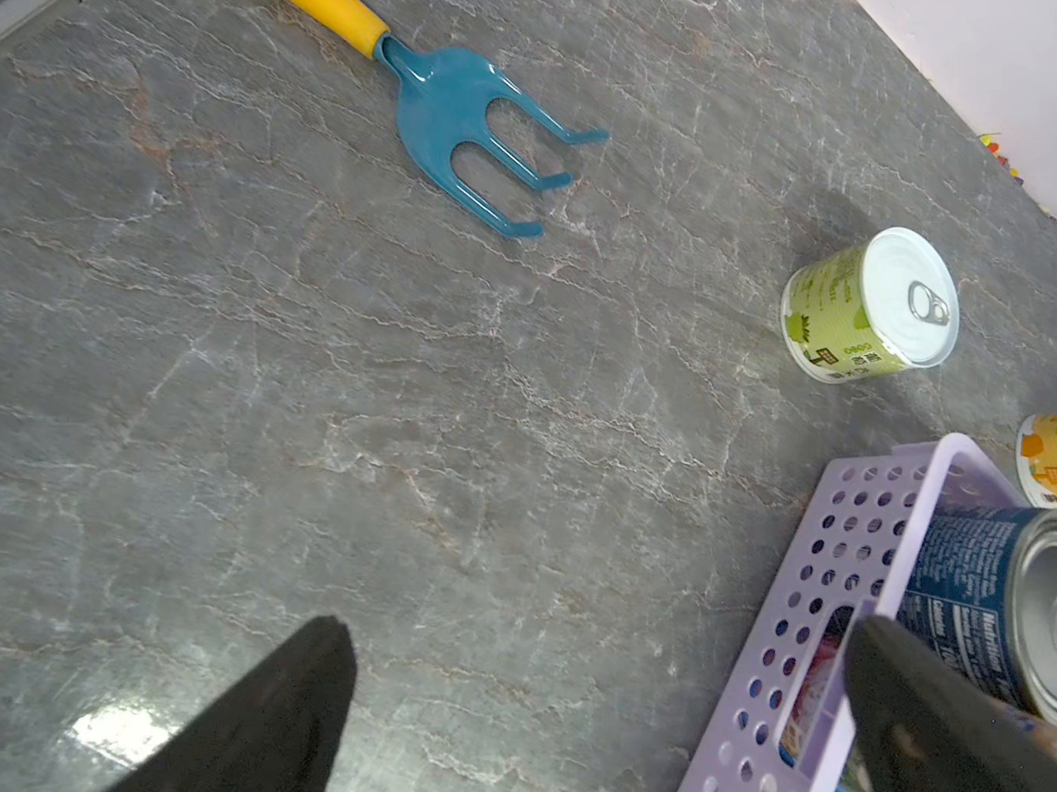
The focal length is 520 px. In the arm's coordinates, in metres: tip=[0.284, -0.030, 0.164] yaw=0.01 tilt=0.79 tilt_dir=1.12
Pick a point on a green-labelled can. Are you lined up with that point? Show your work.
Green-labelled can: at (869, 309)
Going straight down, the gripper lands at: (447, 544)
Gap right in the picture ≈ 0.200 m
Gap up in the picture ≈ 0.109 m
Picture right, in the arm's axes = (cos(yaw), sin(yaw)) = (cos(0.01), sin(0.01)) = (1.000, 0.010)
Picture up, in the arm's axes = (-sin(yaw), cos(yaw)) = (-0.010, 1.000)
Move = gap right × picture right + gap up × picture up = 0.200 × (1.000, 0.010) + 0.109 × (-0.010, 1.000) = (0.199, 0.111) m
Target = tip + move = (0.284, -0.030) + (0.199, 0.111) = (0.483, 0.081) m
Length of the move = √(0.199² + 0.111²) = 0.228 m
Lined up (within 0.02 m)? 0.228 ≥ 0.02, so no
